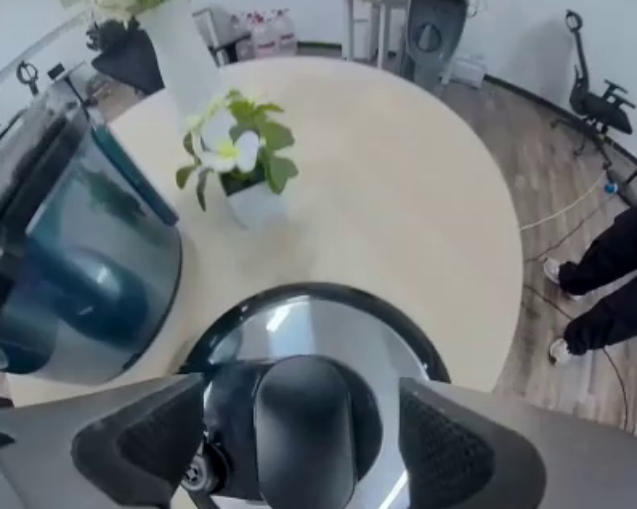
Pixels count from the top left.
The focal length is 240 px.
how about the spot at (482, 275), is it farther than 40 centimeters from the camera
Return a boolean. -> False
